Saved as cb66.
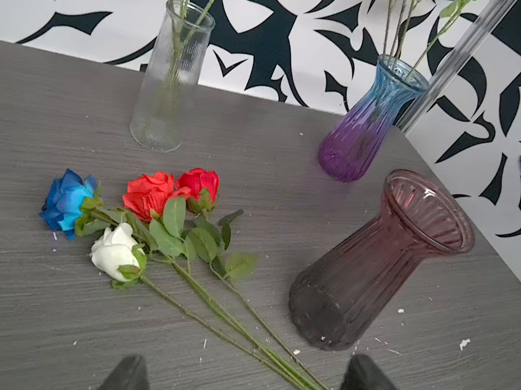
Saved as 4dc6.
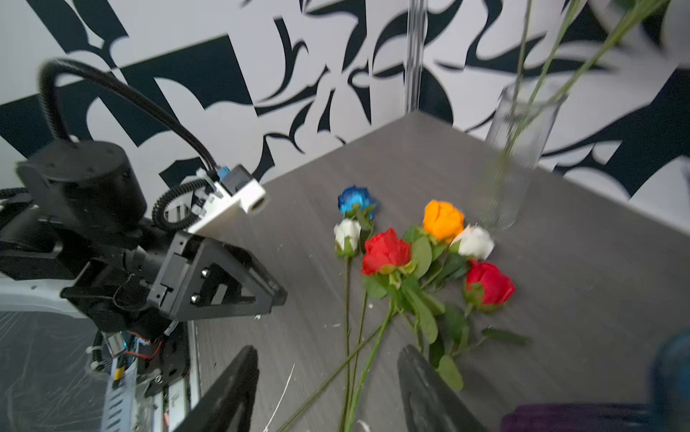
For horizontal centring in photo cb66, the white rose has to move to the right.
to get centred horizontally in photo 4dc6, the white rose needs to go left.
